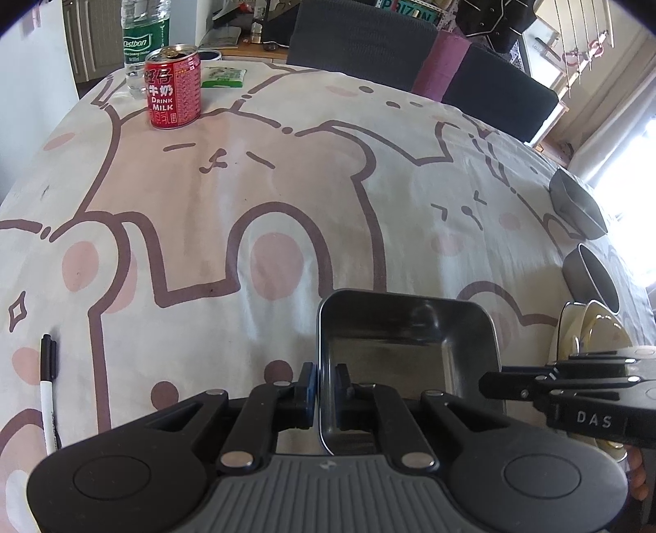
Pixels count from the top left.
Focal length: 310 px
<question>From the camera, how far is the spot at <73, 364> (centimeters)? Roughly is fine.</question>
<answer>16 cm</answer>
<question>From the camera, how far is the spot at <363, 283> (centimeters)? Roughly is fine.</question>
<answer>25 cm</answer>
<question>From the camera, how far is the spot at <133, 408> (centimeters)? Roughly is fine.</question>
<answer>17 cm</answer>
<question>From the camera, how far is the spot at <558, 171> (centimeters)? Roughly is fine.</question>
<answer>39 cm</answer>
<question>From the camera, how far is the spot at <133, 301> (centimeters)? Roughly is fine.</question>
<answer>20 cm</answer>
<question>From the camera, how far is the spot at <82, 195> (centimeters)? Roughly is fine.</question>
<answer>22 cm</answer>
